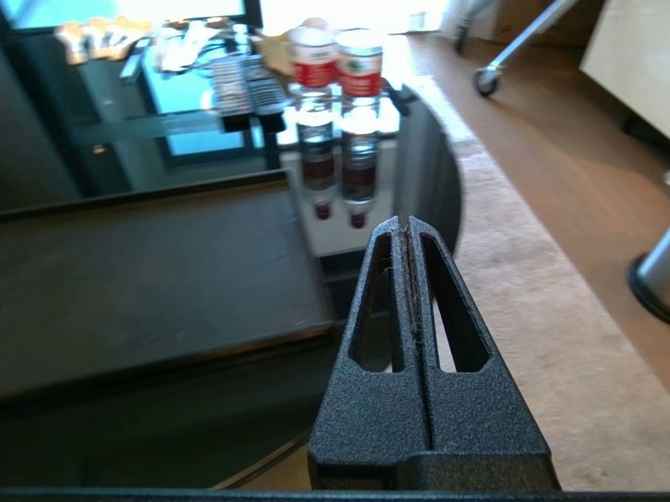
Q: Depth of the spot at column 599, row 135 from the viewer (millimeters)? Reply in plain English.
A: The distance between the lens and the spot at column 599, row 135 is 1456 millimeters.
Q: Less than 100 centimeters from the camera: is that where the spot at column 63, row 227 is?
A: Yes
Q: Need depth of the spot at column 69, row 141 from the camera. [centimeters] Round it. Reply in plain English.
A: Relative to the camera, the spot at column 69, row 141 sits at a depth of 67 centimeters.
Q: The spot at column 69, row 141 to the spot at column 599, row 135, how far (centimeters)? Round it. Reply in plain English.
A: The spot at column 69, row 141 and the spot at column 599, row 135 sit about 150 centimeters from each other.
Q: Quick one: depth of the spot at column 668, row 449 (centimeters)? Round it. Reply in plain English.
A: Relative to the camera, the spot at column 668, row 449 sits at a depth of 76 centimeters.
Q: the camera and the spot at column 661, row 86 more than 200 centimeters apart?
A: No
